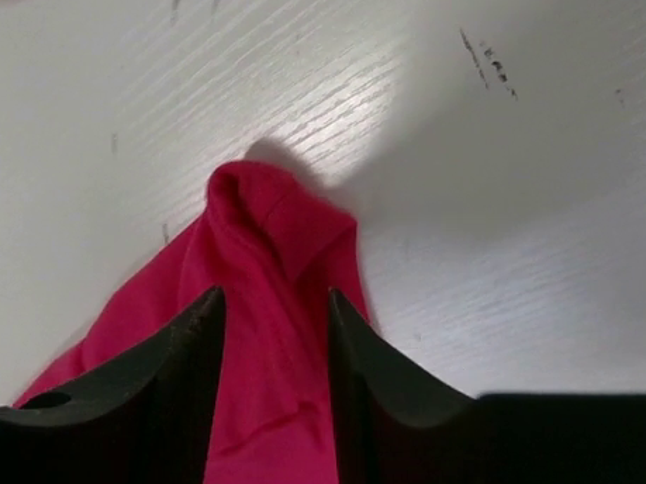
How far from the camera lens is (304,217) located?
6.47 inches

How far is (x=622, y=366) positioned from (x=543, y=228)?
47 millimetres

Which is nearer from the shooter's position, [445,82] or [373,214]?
[445,82]

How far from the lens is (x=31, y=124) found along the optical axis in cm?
19.0

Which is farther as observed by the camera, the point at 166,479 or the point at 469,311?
the point at 469,311

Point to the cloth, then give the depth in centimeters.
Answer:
(276, 221), 16.5 centimeters

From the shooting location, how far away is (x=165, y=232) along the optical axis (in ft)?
0.628

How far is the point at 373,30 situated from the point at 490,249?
0.224ft

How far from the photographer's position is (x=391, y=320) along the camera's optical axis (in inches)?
6.98

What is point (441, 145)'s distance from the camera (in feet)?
0.494

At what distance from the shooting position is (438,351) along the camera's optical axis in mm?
177

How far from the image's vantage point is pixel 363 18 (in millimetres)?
144

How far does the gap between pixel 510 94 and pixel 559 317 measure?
0.213 feet

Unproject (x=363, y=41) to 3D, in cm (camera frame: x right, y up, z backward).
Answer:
(1.1, 5.3, -14.6)

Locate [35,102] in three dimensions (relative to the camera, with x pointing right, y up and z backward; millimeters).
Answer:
(-100, 49, -186)

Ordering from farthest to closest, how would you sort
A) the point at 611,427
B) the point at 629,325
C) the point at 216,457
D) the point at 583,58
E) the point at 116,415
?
the point at 216,457, the point at 629,325, the point at 583,58, the point at 116,415, the point at 611,427

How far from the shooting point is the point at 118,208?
0.634 ft

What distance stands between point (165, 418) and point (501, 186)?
10.7 cm
